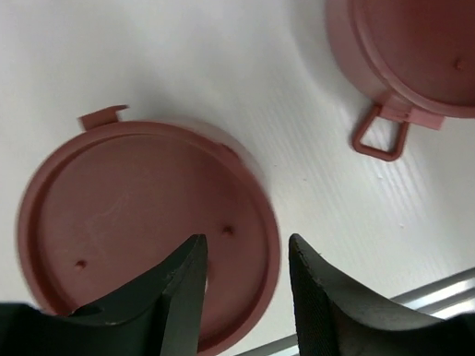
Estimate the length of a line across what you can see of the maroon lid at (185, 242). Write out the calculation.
True span ≈ 14.0 cm
Edge pixels: (27, 189), (278, 274)
Apparent span = √((278 − 27)² + (274 − 189)²) = 265 px
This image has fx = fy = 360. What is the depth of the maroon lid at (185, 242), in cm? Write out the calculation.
Distance from the camera = focal length × true span ÷ apparent span = 360 × 14.0 ÷ 265 = 19.0 cm
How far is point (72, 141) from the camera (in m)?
0.18
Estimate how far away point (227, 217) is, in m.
0.20
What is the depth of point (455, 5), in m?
0.19
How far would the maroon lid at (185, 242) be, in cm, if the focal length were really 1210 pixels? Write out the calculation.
Distance from the camera = focal length × true span ÷ apparent span = 1210 × 14.0 ÷ 265 = 63.9 cm
